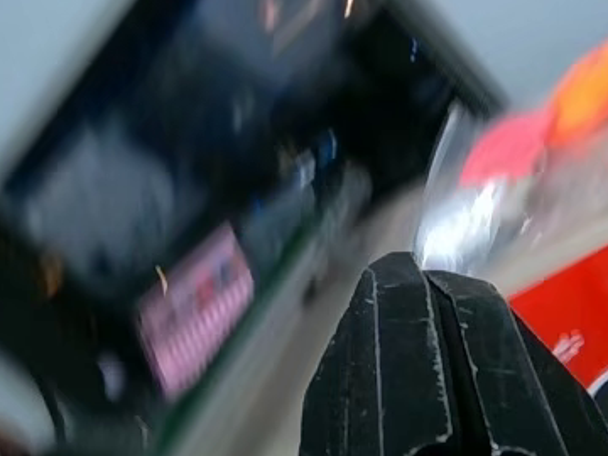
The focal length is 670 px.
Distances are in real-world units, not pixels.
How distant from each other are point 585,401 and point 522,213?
17.60 inches

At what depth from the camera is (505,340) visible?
0.070 m

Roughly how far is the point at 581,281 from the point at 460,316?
0.143 m

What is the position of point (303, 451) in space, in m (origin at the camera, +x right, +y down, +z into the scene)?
(0.000, 0.022, 0.066)

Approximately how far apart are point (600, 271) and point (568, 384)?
149 millimetres

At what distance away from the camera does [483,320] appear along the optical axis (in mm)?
73

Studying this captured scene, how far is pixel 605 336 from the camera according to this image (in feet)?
0.638

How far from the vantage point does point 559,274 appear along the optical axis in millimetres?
203

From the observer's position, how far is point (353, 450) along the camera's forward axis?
2.36 inches

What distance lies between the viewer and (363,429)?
0.061 meters

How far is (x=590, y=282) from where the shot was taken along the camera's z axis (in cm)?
19.9

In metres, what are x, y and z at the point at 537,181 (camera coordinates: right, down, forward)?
(0.182, -0.037, 0.504)

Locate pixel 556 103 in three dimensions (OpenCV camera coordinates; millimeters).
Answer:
(219, -108, 562)

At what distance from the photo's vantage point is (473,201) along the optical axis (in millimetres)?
518

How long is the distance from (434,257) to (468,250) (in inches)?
1.24

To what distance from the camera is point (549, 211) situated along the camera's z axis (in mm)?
478

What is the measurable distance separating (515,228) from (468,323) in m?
0.441
